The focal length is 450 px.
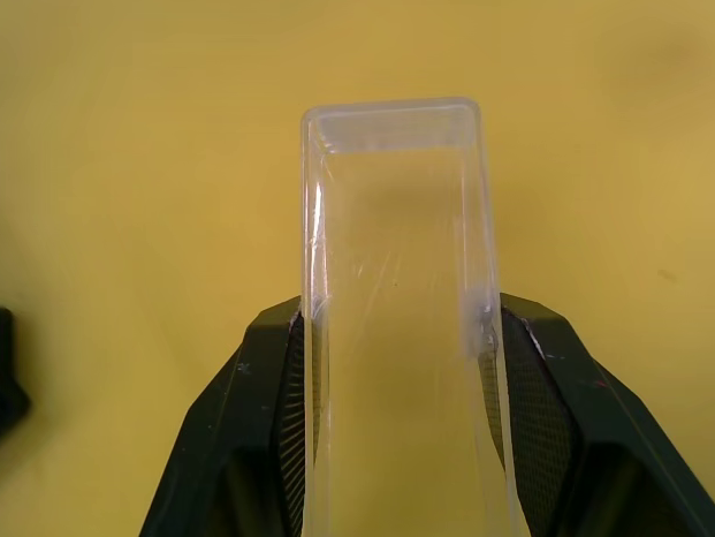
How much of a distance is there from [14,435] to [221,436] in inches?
3.49

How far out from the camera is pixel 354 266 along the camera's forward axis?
3.85 inches

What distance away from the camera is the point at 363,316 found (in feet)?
0.30

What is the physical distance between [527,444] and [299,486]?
37mm

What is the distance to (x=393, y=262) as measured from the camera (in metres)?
0.10

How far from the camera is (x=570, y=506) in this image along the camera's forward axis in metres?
0.06

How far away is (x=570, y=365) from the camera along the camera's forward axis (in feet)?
0.22

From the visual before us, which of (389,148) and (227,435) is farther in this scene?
(389,148)

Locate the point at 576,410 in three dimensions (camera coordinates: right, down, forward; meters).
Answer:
(0.030, 0.019, 0.060)

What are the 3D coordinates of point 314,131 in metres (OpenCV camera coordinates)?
(-0.010, -0.031, 0.103)

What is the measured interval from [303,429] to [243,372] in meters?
0.02

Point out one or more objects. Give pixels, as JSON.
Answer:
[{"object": "clear cover", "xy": [395, 281]}]

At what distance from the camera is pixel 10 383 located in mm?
111

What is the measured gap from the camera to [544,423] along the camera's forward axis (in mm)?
67

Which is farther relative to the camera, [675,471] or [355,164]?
[355,164]

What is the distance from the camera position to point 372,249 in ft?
0.33

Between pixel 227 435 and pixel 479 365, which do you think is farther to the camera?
pixel 479 365
